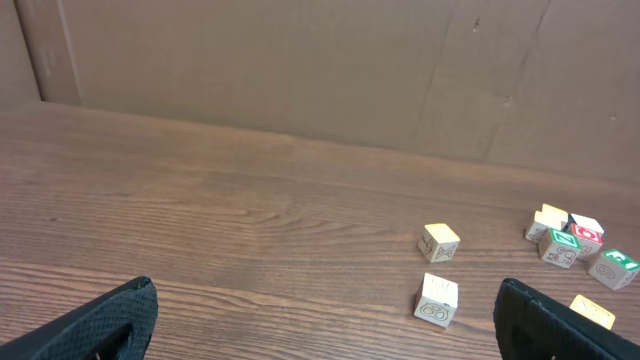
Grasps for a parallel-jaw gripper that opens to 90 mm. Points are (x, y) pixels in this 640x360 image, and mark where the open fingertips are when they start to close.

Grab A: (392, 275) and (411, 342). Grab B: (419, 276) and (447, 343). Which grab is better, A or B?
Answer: B

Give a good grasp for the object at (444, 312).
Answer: [[403, 295], [460, 315]]

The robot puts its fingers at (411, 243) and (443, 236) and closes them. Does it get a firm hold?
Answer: Yes

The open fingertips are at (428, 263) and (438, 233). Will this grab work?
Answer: Yes

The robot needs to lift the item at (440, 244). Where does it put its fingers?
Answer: [[418, 228], [462, 271]]

